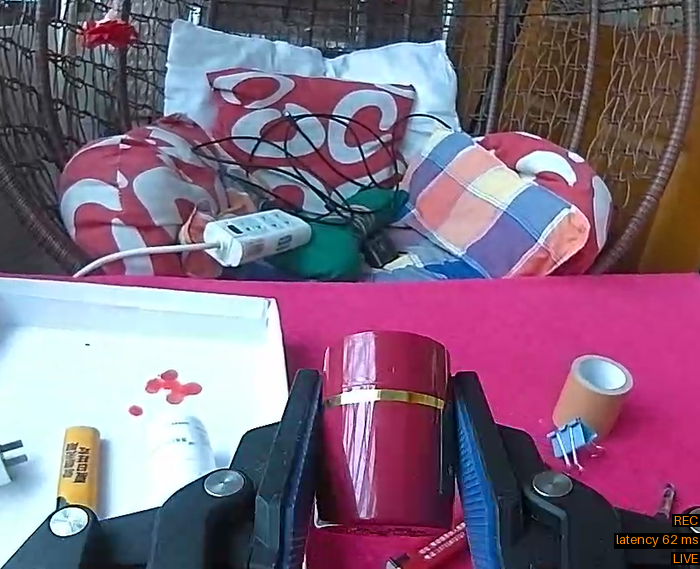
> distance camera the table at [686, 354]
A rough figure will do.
18 in
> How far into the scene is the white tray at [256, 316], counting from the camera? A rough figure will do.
16 in
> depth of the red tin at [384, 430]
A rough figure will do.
4 in
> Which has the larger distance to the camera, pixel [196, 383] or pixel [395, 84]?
Pixel [395, 84]
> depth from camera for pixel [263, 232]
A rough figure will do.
22 in
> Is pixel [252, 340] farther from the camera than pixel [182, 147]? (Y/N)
N
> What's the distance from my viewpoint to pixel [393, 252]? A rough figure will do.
28 in
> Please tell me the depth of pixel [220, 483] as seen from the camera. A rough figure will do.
3 in
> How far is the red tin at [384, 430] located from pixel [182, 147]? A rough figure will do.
25 in
